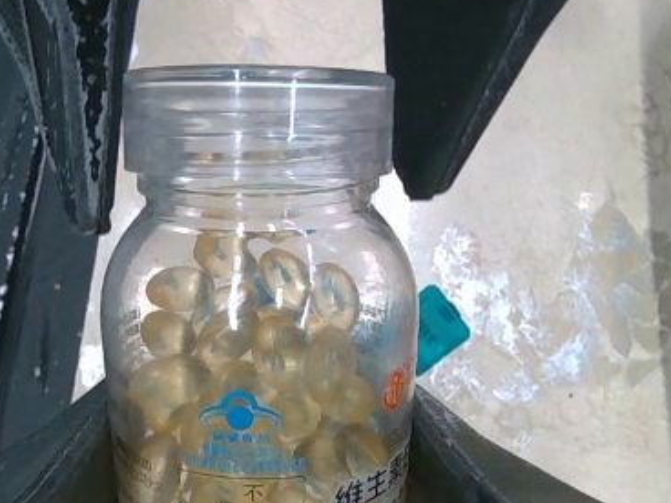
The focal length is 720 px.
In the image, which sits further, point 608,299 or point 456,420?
point 608,299

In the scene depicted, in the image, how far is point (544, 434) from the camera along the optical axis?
1.127 ft

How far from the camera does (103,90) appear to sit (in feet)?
0.338

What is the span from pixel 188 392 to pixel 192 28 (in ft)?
1.180

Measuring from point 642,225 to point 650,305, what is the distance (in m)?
0.045

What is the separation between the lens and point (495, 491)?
0.288ft

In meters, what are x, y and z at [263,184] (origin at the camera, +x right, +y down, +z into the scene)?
(-0.010, -0.009, 0.095)

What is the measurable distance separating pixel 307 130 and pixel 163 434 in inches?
1.82

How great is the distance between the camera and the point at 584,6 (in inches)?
17.70

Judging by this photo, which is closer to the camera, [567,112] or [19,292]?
[19,292]

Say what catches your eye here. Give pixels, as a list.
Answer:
- clear pill bottle (261, 409)

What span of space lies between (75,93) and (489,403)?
0.935ft

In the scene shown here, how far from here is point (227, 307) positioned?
0.095 m

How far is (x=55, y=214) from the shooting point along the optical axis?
1.200 ft

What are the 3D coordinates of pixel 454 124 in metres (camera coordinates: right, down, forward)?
(0.023, -0.025, 0.147)

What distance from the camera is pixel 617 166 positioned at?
407 millimetres

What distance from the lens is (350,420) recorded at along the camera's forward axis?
101 millimetres
